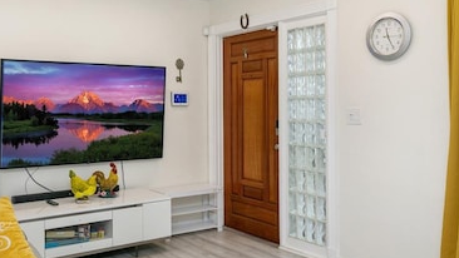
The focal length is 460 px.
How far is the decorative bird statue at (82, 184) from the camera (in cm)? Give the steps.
Edge pixels: (74, 171), (74, 198)
Physical size ≈ 24.4 cm
Size in the image = 198 − 171 = 27 px
Distance = focal length × physical size / size in the image = 460 × 24.4 / 27 = 415.7 cm
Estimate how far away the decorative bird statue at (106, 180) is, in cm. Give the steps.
Edge pixels: (110, 162), (110, 197)
Physical size ≈ 32.7 cm
Size in the image = 197 − 162 = 35 px
Distance = focal length × physical size / size in the image = 460 × 32.7 / 35 = 429.8 cm
